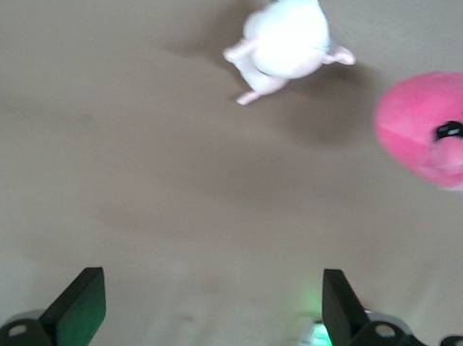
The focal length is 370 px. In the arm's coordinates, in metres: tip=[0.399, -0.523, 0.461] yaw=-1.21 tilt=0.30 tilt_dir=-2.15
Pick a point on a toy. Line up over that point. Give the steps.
Toy: at (285, 44)
Going straight down, the gripper lands at: (177, 98)
Offset right in the picture ≈ 0.129 m
Offset up in the picture ≈ 0.088 m
Picture right, in the arm's axes = (cos(yaw), sin(yaw)) = (cos(-1.21), sin(-1.21)) = (0.353, -0.936)
Picture up, in the arm's axes = (-sin(yaw), cos(yaw)) = (0.936, 0.353)
Move = offset right × picture right + offset up × picture up = 0.129 × (0.353, -0.936) + 0.088 × (0.936, 0.353) = (0.128, -0.090) m
Target = tip + move = (0.399, -0.523) + (0.128, -0.090) = (0.527, -0.613) m
Distance to move = √(0.128² + (-0.090)²) = 0.156 m
Lined up before the move (within 0.02 m)? 0.156 ≥ 0.02, so no
